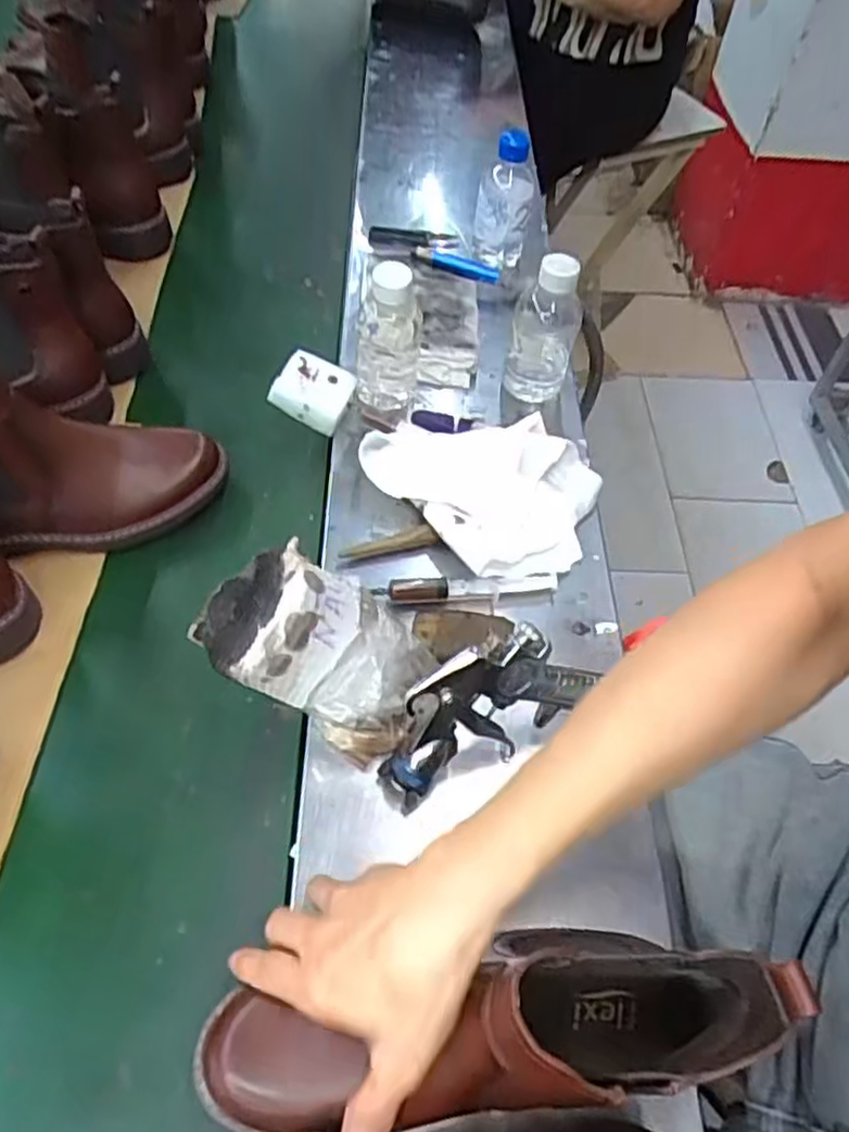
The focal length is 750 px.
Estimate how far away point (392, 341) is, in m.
0.613
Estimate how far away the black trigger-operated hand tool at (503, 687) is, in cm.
47.1
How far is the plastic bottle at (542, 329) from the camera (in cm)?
66.5
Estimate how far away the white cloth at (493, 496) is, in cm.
60.2
